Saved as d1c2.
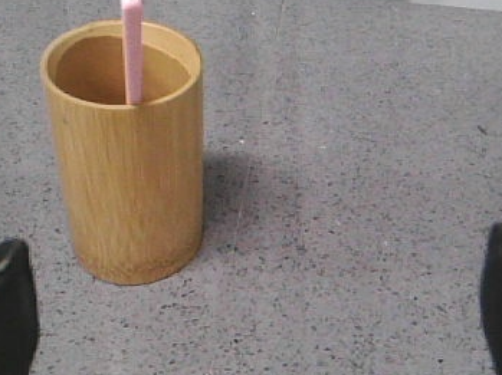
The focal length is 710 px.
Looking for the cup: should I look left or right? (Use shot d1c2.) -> left
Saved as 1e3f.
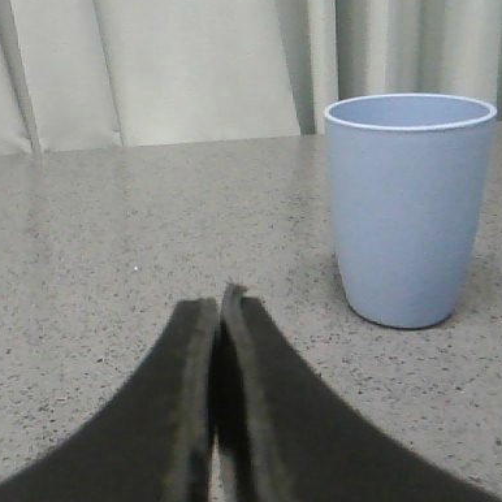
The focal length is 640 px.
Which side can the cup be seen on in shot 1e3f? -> right
